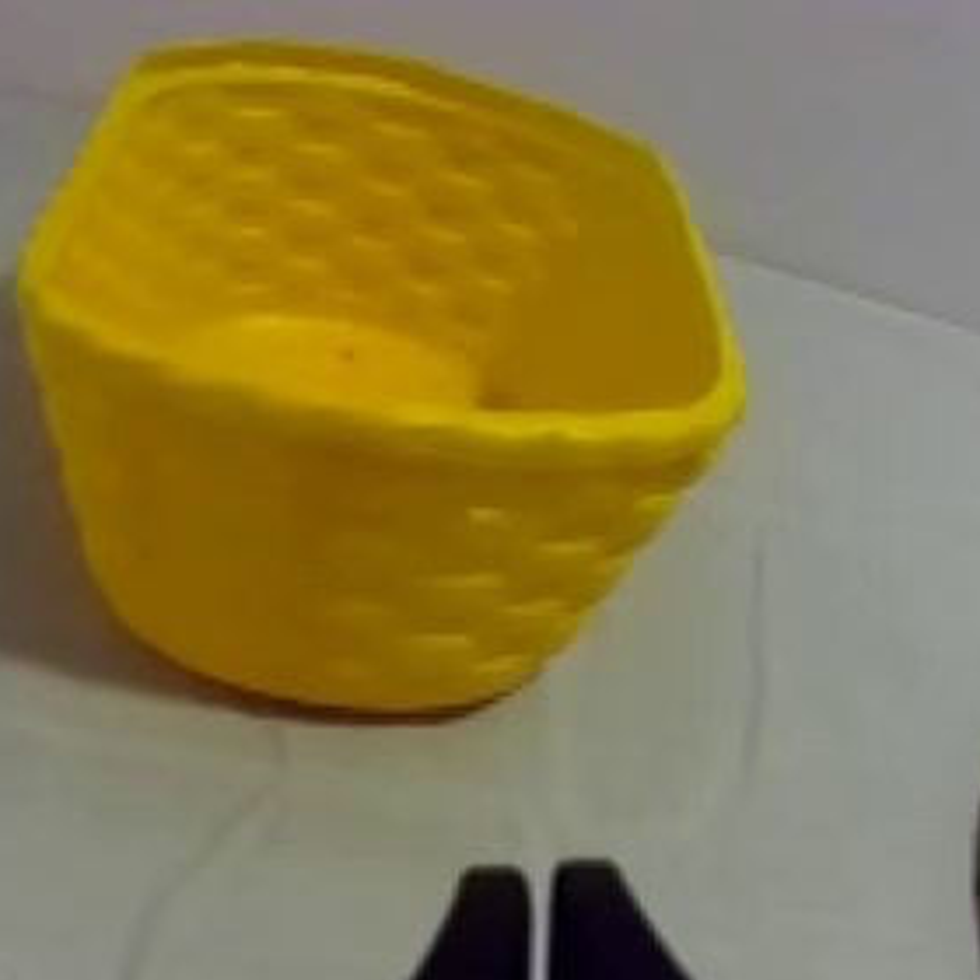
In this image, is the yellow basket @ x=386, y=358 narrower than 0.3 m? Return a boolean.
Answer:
True
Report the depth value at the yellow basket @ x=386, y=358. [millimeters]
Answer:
506 mm.
